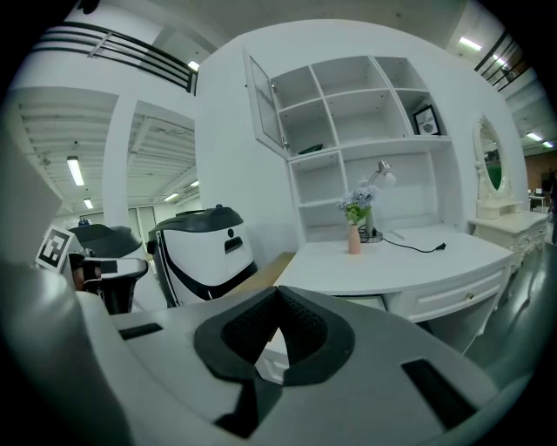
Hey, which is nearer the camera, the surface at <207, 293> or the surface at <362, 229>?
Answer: The surface at <207, 293>, I think.
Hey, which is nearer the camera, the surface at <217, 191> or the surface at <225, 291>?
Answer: The surface at <225, 291>, I think.
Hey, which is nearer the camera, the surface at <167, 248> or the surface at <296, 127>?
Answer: The surface at <167, 248>, I think.
